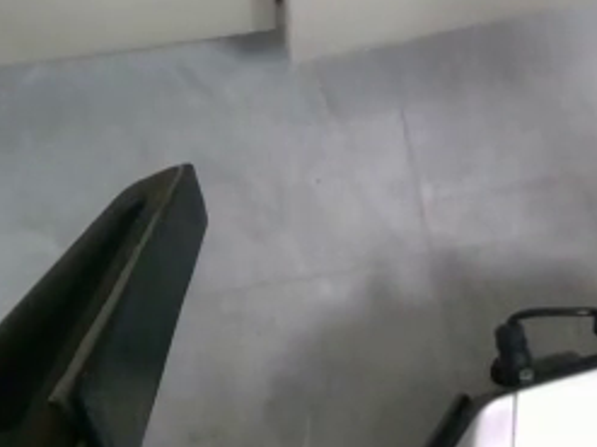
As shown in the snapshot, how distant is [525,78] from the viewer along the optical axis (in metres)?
0.821

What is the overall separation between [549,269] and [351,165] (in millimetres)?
232

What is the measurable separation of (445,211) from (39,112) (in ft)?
1.352

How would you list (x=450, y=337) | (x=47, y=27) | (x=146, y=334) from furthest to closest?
(x=450, y=337) → (x=47, y=27) → (x=146, y=334)

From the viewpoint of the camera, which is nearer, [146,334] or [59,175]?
[146,334]

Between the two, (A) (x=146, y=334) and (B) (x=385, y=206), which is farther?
(B) (x=385, y=206)

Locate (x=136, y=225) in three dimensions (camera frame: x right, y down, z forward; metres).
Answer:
(-0.027, 0.001, 0.141)

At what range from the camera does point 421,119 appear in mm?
817

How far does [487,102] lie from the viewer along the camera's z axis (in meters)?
0.818

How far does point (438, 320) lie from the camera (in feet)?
2.548

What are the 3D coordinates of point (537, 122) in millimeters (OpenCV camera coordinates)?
(256, -109, 812)

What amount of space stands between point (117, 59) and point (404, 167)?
31.0 centimetres

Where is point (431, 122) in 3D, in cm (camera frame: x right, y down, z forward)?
(14.0, -10.6, 81.6)

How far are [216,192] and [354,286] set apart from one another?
0.166 meters

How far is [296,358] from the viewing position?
0.773 metres

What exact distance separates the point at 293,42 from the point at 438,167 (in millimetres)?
197

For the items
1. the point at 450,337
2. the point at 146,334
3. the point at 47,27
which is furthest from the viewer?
the point at 450,337

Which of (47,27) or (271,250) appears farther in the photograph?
(271,250)

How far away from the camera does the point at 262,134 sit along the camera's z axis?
32.17 inches

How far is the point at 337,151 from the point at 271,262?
132 mm

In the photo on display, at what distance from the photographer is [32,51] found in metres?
0.686

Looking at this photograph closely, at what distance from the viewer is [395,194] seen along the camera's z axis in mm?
803

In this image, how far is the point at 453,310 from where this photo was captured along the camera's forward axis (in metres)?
0.778
